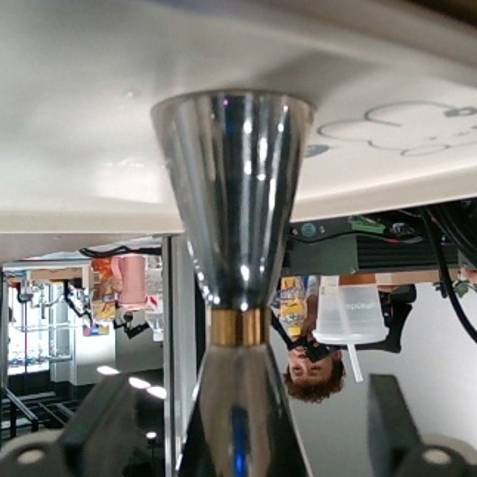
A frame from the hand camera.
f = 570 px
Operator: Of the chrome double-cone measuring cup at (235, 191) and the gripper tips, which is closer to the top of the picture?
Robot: the chrome double-cone measuring cup at (235, 191)
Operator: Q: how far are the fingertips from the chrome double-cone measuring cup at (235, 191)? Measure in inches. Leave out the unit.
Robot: 2.8
